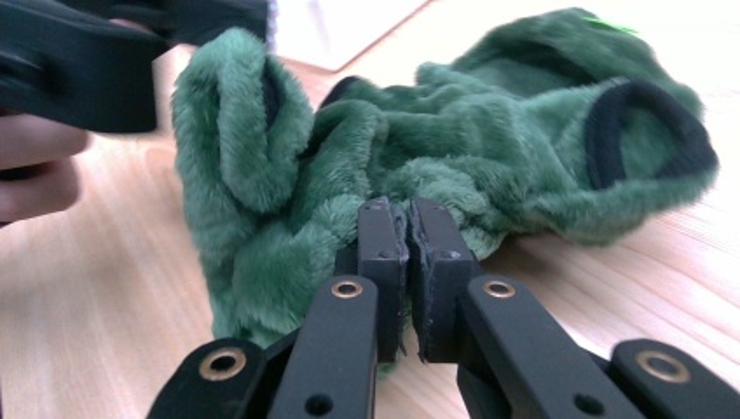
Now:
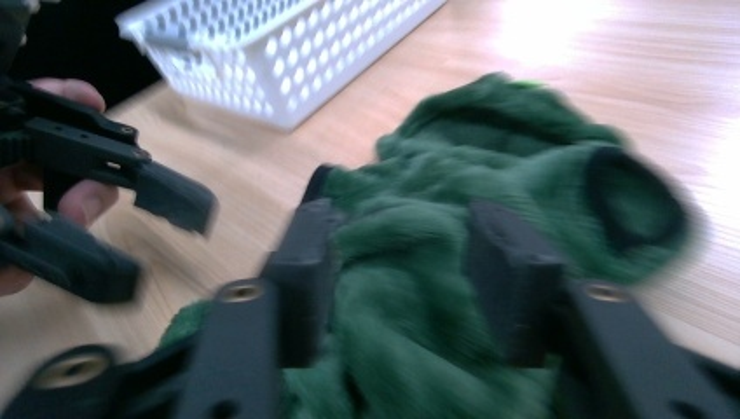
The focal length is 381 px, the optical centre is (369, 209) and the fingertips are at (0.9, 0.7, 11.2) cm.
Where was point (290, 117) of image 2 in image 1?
[337, 60]
